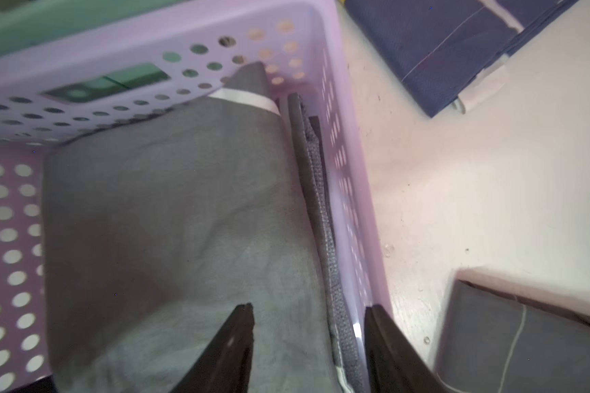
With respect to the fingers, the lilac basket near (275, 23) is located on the left.
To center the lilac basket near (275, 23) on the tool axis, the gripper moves 2.2cm to the left and 10.6cm up.
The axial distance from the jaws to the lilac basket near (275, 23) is 7.7cm.
